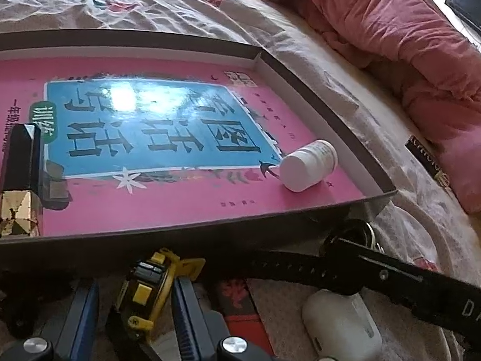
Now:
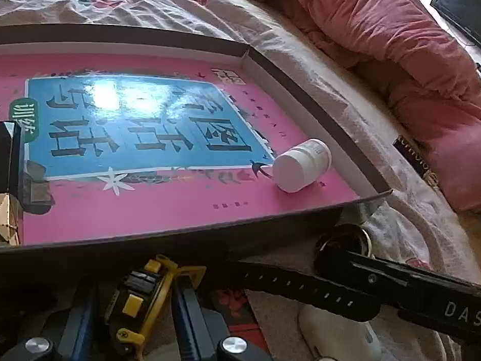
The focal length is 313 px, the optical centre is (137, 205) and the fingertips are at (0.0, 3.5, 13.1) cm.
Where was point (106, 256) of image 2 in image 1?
[120, 247]
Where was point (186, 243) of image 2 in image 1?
[192, 237]
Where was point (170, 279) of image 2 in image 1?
[173, 270]
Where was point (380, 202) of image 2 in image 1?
[386, 202]
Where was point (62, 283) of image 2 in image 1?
[78, 271]
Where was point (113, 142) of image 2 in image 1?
[127, 143]
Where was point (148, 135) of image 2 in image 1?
[161, 137]
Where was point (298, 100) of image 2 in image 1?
[308, 102]
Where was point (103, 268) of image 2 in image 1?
[115, 258]
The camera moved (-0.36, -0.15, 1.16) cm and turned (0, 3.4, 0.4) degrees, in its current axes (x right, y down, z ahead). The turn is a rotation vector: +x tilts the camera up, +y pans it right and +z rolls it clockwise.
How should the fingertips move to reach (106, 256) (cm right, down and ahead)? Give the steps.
Same point in image 1: (120, 247)
Lens distortion: small
Corrected for the turn = (120, 247) rotated by (0, -3.4, -0.4) degrees = (102, 247)
Shift in y = 247 - 256 = -9 px, too small to triangulate
Estimated depth ≈ 11.3 cm
Right of the camera = (x - centre x) · depth / focal length = (106 - 137) · 11.3 / 313 = -1.1 cm
Down from the camera = (y - centre y) · depth / focal length = (256 - 205) · 11.3 / 313 = 1.8 cm
Offset = (right, down, depth) - fingertips = (-1.1, 1.8, 11.3) - (0.0, 3.5, 13.1) = (-1.1, -1.7, -1.8) cm
Between the fingers? no
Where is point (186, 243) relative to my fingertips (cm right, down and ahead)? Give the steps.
Same point in image 1: (192, 237)
Lens distortion: too large to triangulate
Estimated depth ≈ 12.3 cm
Right of the camera = (x - centre x) · depth / focal length = (186 - 137) · 12.3 / 313 = 1.9 cm
Down from the camera = (y - centre y) · depth / focal length = (243 - 205) · 12.3 / 313 = 1.5 cm
Offset = (right, down, depth) - fingertips = (1.9, 1.5, 12.3) - (0.0, 3.5, 13.1) = (1.9, -2.0, -0.8) cm
Between the fingers? no
